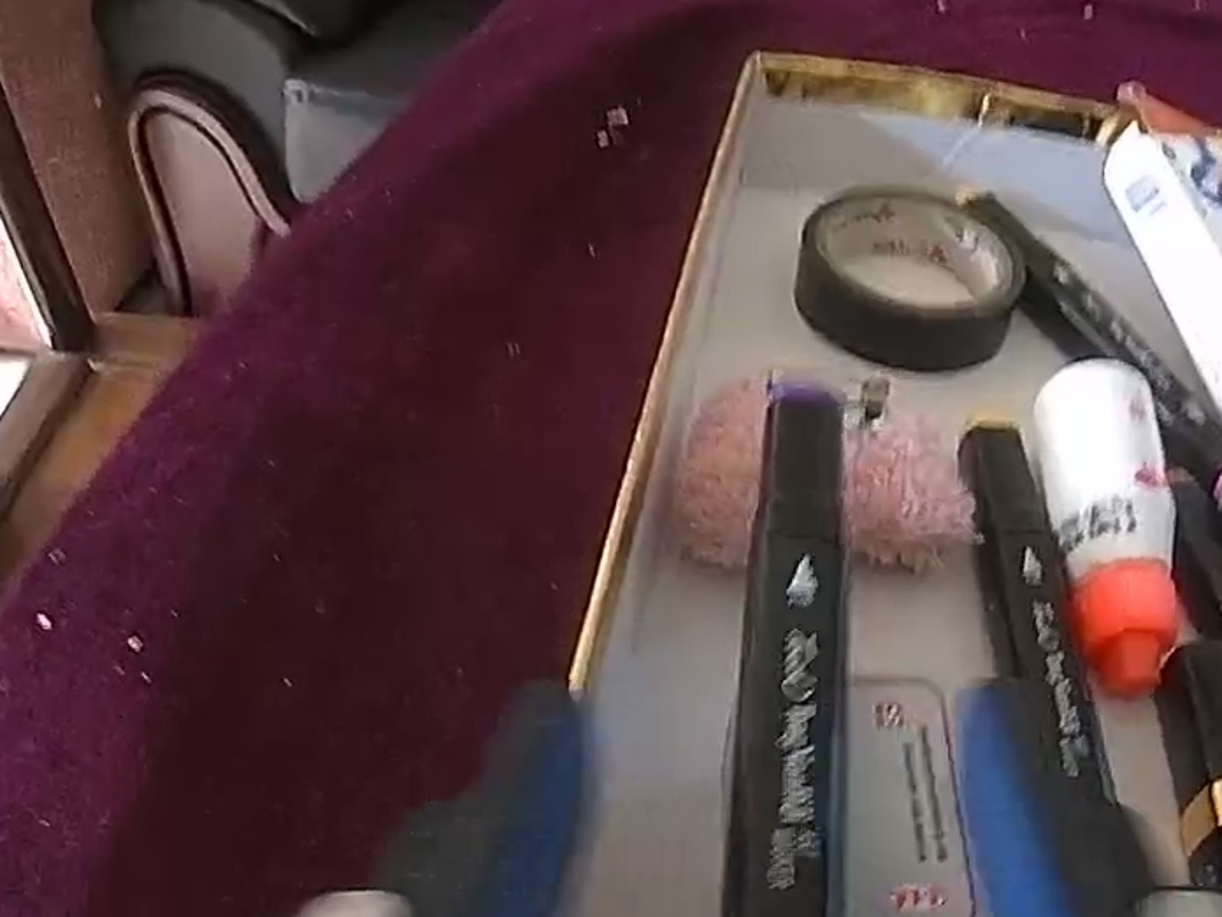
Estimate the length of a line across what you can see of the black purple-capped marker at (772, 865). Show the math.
Physical span ~ 1.4 cm
Edge pixels: (725, 863), (841, 870)
Span in the image = sqrt((841 - 725)**2 + (870 - 863)**2) = 116 px
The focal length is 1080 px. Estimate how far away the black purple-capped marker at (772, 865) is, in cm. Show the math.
Depth = focal length * physical span / span in the image = 1080 * 1.4 / 116 = 13.0 cm
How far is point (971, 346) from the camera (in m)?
0.260
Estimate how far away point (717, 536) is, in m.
0.199
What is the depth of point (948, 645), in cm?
20.3
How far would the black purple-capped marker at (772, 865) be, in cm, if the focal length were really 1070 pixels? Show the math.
Depth = focal length * physical span / span in the image = 1070 * 1.4 / 116 = 12.9 cm
